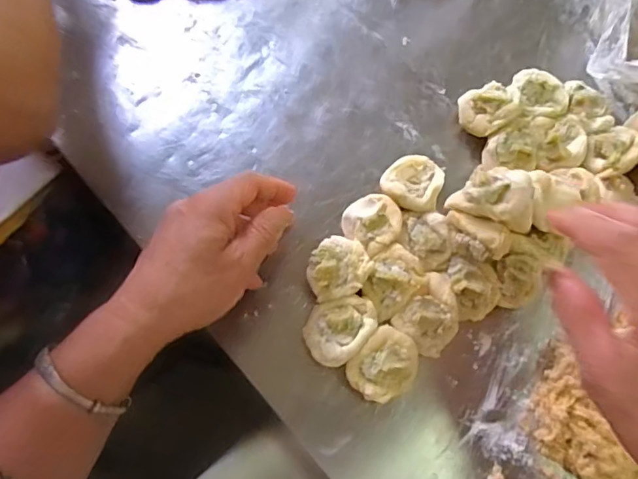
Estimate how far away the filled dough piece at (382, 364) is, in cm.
38.1
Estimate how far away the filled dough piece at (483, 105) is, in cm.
44.4
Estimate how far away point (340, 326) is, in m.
0.374
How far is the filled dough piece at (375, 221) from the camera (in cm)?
41.5
